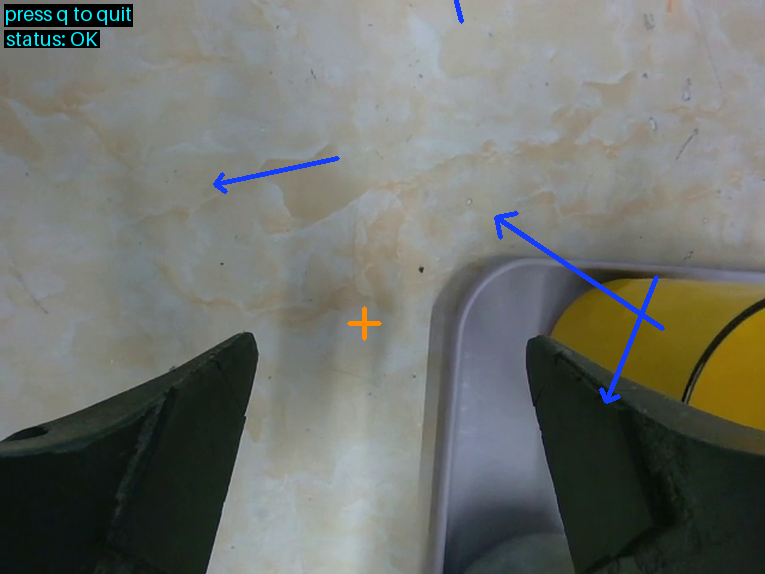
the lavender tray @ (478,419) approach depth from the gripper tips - 0.01 metres
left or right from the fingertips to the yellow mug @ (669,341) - right
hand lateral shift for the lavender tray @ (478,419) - right by 0.04 metres
